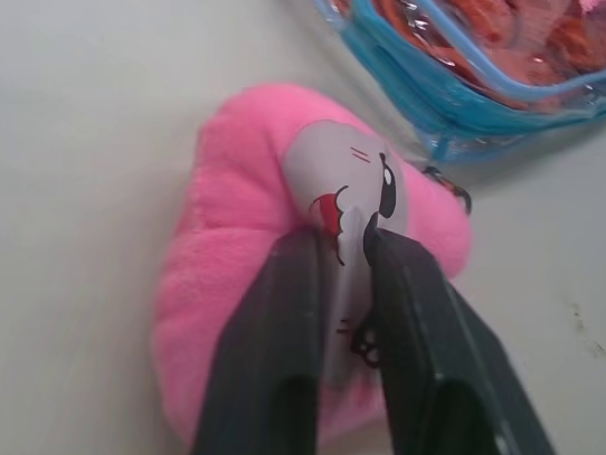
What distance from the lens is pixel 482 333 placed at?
0.216 feet

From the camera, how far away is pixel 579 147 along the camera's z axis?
0.190 meters

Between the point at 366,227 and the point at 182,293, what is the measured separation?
39 millimetres

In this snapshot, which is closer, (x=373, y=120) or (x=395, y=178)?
(x=395, y=178)

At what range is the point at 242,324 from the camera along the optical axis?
6.7 centimetres

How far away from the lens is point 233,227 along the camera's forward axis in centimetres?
9.6

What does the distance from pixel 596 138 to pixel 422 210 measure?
0.140m

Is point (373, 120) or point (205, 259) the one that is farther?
point (373, 120)

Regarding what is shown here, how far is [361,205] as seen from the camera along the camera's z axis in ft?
0.301

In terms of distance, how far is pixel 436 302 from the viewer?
0.222 ft

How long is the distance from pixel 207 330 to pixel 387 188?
0.163 ft

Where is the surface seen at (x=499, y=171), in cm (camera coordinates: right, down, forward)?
(7.6, -2.2, 16.9)

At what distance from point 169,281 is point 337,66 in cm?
11.6

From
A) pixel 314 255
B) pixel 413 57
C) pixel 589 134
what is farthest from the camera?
pixel 589 134

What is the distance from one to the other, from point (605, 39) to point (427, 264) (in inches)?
7.44

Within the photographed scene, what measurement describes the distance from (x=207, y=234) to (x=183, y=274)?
1.0 centimetres

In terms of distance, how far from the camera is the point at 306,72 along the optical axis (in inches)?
6.53

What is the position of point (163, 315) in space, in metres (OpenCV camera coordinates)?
(-0.028, 0.018, 0.090)

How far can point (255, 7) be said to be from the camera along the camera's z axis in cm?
17.5

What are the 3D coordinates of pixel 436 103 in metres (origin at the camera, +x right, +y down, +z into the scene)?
(0.046, -0.042, 0.148)

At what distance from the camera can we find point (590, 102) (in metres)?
0.170

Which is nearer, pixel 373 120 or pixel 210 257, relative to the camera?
pixel 210 257

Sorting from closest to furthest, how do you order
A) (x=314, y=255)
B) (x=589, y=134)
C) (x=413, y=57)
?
1. (x=314, y=255)
2. (x=413, y=57)
3. (x=589, y=134)
